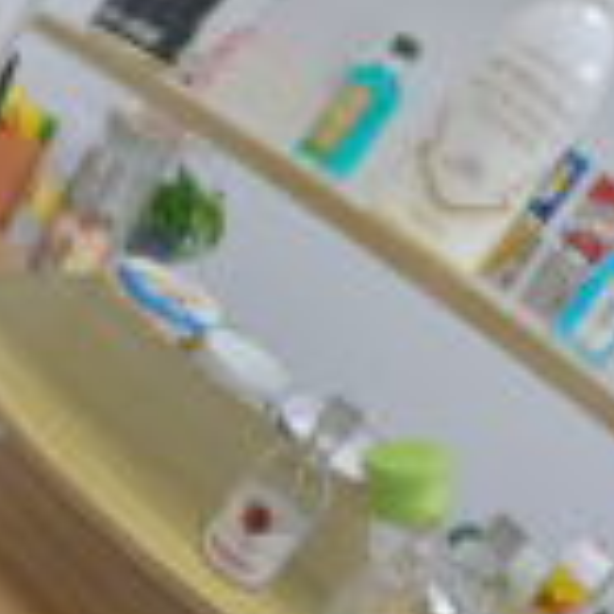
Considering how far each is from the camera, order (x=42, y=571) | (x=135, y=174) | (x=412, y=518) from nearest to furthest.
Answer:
1. (x=412, y=518)
2. (x=42, y=571)
3. (x=135, y=174)

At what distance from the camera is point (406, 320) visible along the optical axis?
2009 millimetres

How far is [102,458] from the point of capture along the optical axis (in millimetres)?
270

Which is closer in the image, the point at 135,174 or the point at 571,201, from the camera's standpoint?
the point at 135,174

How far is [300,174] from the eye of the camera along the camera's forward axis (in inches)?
7.90

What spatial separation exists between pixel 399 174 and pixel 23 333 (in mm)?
243

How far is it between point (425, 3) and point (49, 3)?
145.5cm

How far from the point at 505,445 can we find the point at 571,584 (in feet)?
4.61

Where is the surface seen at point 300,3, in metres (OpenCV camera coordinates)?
(-0.007, -0.128, 0.220)

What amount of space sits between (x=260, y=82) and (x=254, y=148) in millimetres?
42

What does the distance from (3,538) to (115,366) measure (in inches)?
6.44

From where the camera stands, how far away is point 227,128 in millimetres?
208

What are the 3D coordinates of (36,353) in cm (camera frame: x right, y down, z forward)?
(-16.1, 2.4, 31.3)

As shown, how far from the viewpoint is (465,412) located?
1959 millimetres

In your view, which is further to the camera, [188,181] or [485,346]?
[485,346]

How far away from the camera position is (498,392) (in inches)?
75.75

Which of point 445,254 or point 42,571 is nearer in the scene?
point 445,254

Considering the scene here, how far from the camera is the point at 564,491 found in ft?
6.11

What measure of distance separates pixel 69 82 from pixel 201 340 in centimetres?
90.9

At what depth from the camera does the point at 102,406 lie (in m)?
0.31

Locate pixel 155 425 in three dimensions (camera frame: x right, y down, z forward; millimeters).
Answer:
(-91, 68, 327)

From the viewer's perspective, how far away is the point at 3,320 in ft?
1.05

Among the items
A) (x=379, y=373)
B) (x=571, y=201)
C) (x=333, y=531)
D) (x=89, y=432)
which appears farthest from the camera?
(x=379, y=373)
